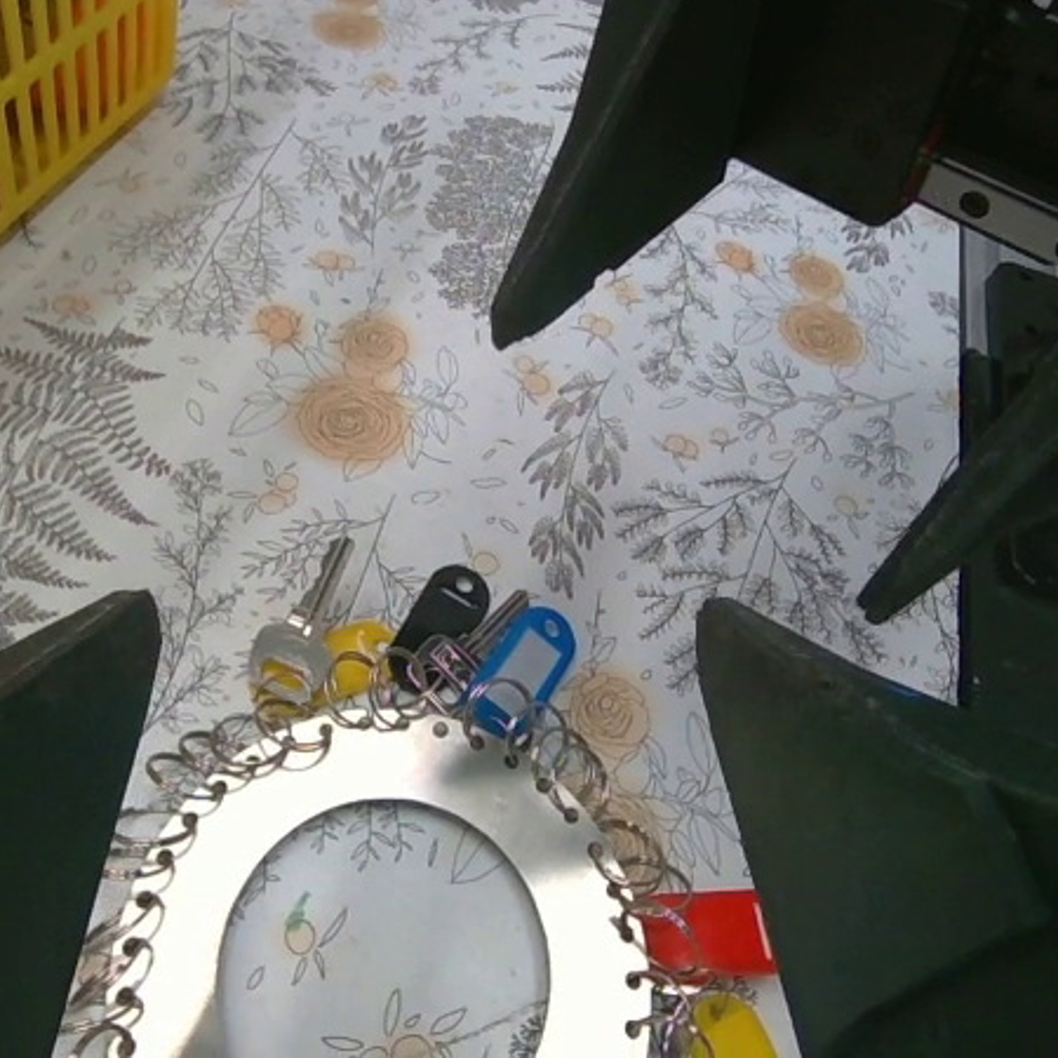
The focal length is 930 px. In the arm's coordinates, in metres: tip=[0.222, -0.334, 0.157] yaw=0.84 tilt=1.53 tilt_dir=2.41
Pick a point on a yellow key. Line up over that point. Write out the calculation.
Yellow key: at (720, 1021)
Spot straight below the gripper: (361, 862)
Gap right in the image ≈ 0.096 m
Gap up in the image ≈ -0.039 m
Image right, in the arm's axes = (cos(yaw), sin(yaw)) = (cos(0.84), sin(0.84)) = (0.667, 0.745)
Image up, in the arm's axes = (-sin(yaw), cos(yaw)) = (-0.745, 0.667)
Move = gap right * image right + gap up * image up = 0.096 * (0.667, 0.745) + (-0.039) * (-0.745, 0.667) = (0.093, 0.046) m
Goal = tip + move = (0.222, -0.334) + (0.093, 0.046) = (0.315, -0.288) m
Distance to move = sqrt(0.093^2 + 0.046^2) = 0.104 m
Already lined up (within 0.02 m)? 0.104 >= 0.02, so no
